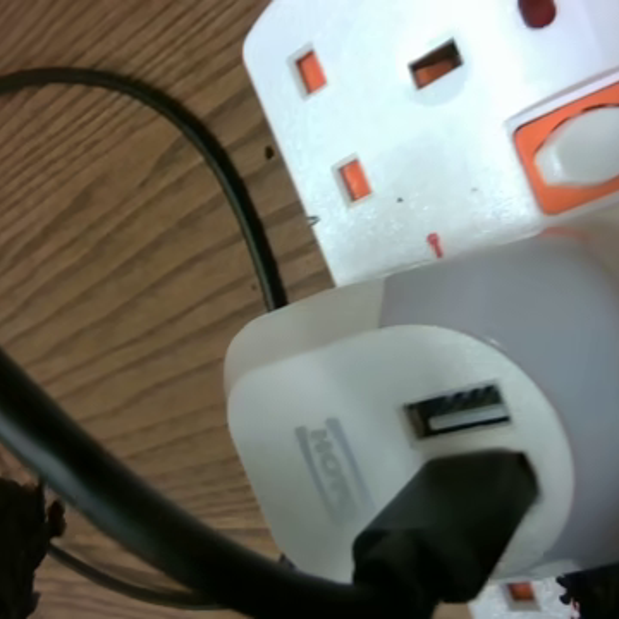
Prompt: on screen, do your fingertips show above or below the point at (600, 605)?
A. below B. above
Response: B

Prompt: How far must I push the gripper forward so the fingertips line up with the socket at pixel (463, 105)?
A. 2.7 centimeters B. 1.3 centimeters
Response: A

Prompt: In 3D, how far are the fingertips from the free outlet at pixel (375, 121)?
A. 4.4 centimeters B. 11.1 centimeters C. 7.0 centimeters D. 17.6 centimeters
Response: C

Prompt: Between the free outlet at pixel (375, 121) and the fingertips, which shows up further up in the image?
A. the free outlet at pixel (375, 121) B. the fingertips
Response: A

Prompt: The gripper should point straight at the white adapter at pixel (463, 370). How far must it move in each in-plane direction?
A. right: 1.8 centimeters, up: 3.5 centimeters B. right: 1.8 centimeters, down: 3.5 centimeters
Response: A

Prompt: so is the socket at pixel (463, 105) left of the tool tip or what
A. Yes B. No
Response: B

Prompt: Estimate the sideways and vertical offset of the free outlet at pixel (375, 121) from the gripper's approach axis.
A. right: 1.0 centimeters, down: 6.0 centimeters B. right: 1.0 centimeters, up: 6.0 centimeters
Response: B

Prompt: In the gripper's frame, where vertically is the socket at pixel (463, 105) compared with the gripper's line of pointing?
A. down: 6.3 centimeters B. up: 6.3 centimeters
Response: B

